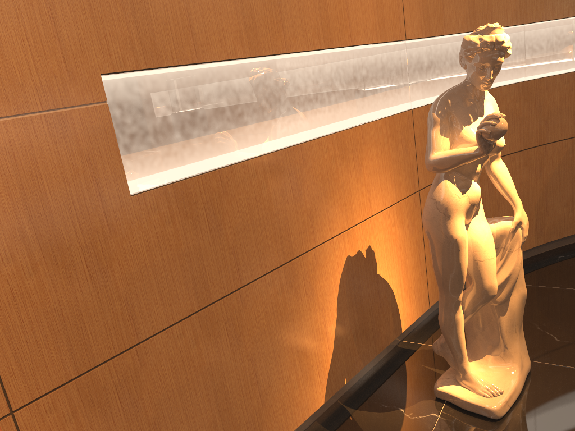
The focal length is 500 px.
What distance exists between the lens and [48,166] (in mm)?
1495

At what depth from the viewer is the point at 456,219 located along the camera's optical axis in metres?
2.25

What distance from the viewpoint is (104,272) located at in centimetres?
165

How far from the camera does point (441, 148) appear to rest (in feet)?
7.19

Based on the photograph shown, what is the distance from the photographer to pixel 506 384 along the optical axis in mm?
2545

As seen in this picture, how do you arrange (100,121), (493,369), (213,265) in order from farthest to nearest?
1. (493,369)
2. (213,265)
3. (100,121)

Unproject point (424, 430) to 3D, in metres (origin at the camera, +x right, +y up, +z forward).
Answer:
(0.67, -1.05, 2.44)

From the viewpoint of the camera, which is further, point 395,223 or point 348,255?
point 395,223

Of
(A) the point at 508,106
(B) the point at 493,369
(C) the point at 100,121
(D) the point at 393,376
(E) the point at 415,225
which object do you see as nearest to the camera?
(C) the point at 100,121

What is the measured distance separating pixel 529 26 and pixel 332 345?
2.78 metres

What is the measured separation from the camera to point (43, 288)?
1.51 metres

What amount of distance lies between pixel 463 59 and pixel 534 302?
2.04 m

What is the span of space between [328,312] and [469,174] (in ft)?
3.18

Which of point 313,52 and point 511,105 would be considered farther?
point 511,105

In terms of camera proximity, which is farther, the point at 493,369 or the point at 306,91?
the point at 493,369

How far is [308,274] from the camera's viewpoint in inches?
95.4

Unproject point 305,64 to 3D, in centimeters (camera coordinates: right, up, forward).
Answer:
(8, 70, 231)

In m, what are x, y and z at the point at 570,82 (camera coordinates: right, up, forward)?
(2.21, 1.04, 3.88)

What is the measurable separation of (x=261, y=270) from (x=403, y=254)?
1.22 metres

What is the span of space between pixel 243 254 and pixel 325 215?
22.1 inches

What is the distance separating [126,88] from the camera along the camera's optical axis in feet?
5.47

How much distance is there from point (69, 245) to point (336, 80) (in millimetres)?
1521

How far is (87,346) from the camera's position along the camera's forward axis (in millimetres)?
1626
